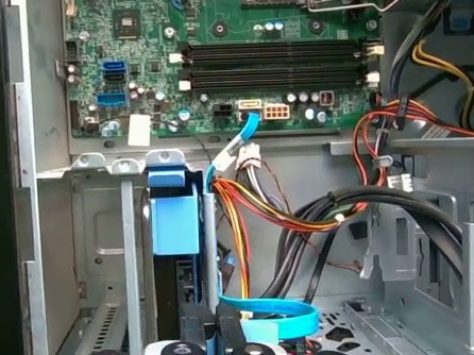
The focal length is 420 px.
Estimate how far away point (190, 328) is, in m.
0.143
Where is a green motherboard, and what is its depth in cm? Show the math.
Pixel: (192, 33)
Opposite edges: (65, 22), (377, 17)
Apparent size = √((377 − 65)² + (22 − 17)²) = 312 px
Physical size ≈ 24.8 cm
Depth = focal length × physical size ÷ apparent size = 420 × 24.8 ÷ 312 = 33.4 cm
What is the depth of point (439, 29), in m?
0.344
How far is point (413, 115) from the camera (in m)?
0.298
